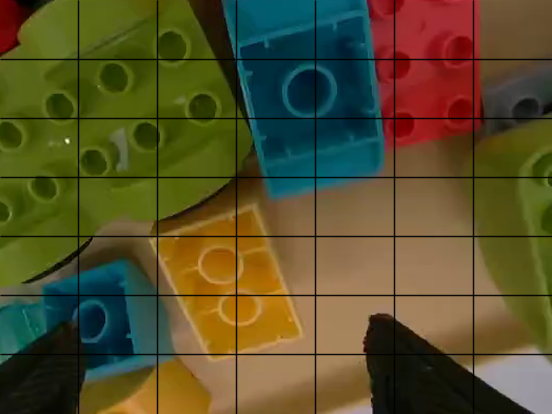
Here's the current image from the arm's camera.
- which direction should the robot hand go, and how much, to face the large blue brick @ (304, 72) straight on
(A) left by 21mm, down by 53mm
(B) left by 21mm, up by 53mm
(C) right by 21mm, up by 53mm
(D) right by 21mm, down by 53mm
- C
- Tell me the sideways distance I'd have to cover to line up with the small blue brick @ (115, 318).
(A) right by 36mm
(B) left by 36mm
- B
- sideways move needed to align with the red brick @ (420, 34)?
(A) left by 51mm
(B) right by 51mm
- B
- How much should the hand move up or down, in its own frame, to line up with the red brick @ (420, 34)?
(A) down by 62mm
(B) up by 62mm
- B
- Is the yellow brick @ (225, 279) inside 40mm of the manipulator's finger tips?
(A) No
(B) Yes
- B
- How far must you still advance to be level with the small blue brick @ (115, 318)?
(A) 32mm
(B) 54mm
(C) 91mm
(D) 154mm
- A
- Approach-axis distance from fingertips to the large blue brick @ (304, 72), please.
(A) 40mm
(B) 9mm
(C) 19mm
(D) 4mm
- A
